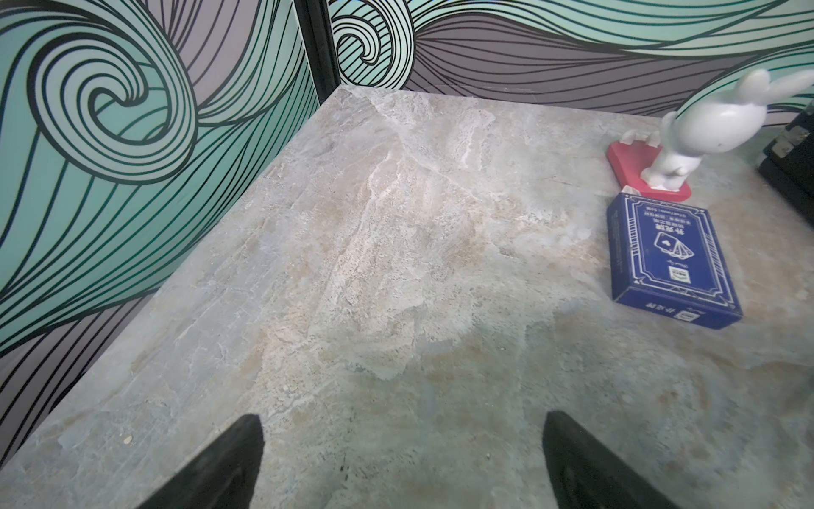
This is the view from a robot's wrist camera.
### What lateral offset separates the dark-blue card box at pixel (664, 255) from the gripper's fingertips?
right: 17.4 centimeters

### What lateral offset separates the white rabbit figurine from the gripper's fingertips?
right: 21.1 centimeters

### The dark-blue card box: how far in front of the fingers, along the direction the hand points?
10.6 centimeters

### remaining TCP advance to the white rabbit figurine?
14.8 centimeters

